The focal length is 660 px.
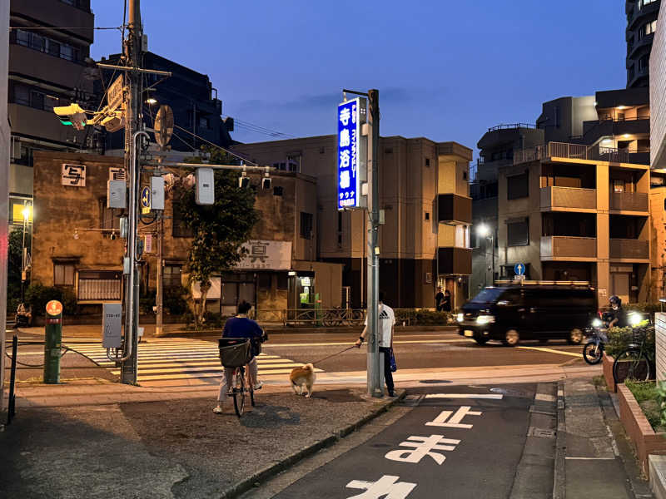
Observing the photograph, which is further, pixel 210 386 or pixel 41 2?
pixel 41 2

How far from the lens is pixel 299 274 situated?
123 ft

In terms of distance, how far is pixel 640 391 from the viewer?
31.9ft

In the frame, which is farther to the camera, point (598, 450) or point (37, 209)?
point (37, 209)

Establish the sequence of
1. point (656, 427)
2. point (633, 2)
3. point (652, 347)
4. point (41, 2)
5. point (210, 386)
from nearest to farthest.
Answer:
point (656, 427) → point (652, 347) → point (210, 386) → point (41, 2) → point (633, 2)

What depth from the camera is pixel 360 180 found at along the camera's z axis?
1243 centimetres

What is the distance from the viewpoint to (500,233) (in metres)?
49.5

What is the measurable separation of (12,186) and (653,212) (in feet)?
145

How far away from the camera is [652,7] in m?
64.2

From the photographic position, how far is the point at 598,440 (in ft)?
30.0

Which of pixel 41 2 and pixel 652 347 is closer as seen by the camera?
pixel 652 347

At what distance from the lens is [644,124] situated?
53031 mm

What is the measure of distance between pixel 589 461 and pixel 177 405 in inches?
257

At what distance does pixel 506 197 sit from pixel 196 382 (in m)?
37.8

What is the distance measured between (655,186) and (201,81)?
4165 centimetres

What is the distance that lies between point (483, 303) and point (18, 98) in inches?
1460

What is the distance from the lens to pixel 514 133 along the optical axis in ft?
202

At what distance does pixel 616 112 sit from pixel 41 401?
181 feet

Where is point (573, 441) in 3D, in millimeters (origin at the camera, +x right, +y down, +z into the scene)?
(3379, 2699, 9250)

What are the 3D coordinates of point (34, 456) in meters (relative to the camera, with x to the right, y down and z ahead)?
(-3.42, 2.37, 7.54)

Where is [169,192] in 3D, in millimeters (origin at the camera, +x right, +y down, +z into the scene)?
(-7837, -2732, 31500)

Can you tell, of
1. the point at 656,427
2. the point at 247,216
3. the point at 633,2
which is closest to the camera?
the point at 656,427

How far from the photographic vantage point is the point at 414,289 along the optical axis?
40.6 meters
